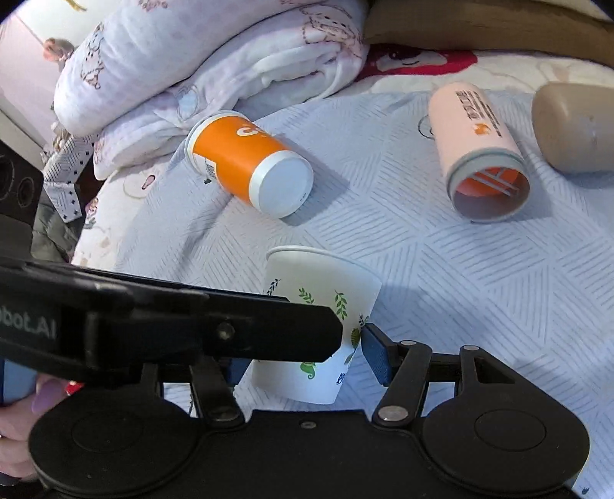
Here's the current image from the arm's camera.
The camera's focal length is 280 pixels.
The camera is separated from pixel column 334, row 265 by 13.5 cm.
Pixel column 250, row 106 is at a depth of 37.7 cm.
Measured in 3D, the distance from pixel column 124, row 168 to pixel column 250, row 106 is 42.8 cm.
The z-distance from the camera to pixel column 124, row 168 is 58.3 cm.
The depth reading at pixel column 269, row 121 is 34.2 cm.
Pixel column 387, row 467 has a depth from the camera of 4.2 cm.
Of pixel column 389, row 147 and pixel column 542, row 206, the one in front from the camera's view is pixel column 542, row 206.
